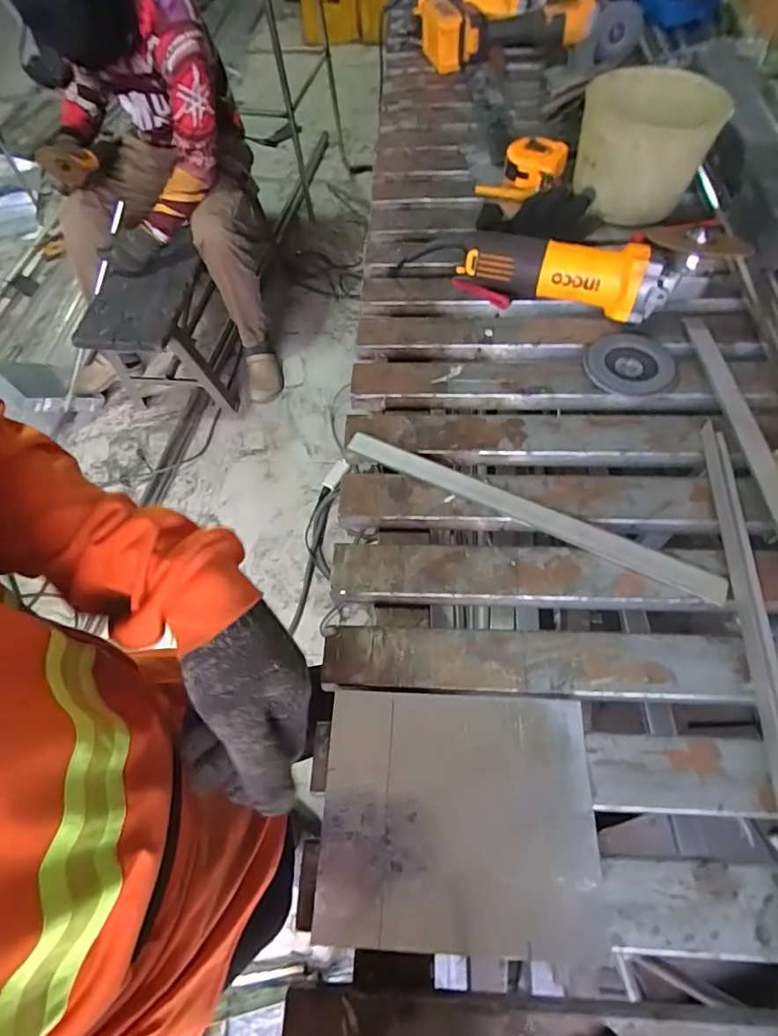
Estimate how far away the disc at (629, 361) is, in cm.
54.0
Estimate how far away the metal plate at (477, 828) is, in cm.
34.4
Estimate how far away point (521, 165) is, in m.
0.68
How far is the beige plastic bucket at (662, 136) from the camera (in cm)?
64.2
